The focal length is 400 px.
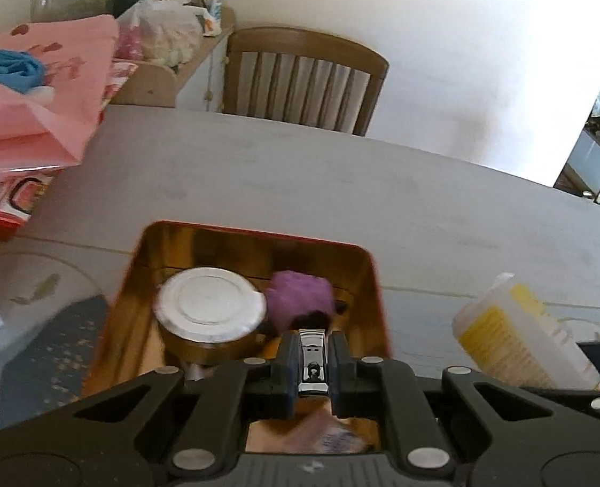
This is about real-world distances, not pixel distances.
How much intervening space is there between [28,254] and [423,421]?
385mm

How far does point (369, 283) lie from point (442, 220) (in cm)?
22.4

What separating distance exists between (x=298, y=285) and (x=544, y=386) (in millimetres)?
184

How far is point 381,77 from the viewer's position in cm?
102.9

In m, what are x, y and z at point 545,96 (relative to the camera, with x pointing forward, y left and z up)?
(1.140, -0.856, 0.517)

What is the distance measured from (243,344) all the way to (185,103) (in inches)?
21.22

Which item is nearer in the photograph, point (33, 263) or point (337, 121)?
point (33, 263)

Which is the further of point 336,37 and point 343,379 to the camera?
point 336,37

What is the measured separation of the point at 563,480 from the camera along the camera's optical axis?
0.148 ft

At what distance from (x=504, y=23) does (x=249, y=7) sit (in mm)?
779

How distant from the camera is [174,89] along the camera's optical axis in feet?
1.871

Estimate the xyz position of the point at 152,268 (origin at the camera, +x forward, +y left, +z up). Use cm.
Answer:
(31.9, 12.3, -2.1)

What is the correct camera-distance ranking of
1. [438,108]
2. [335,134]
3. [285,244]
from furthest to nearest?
[438,108] > [335,134] > [285,244]

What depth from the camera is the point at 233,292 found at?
27.6 centimetres

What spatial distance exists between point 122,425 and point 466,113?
137.0cm

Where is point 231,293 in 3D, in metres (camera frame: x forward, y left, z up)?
(0.274, 0.048, -0.035)

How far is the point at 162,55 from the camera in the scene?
601 mm

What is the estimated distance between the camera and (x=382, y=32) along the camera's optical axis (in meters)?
1.045

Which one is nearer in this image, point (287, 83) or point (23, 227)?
point (23, 227)

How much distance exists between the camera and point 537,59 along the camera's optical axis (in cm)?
105.3

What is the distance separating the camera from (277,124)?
58.7cm

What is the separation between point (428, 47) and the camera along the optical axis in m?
1.070

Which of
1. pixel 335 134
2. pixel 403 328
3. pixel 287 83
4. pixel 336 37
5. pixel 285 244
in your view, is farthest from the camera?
pixel 287 83
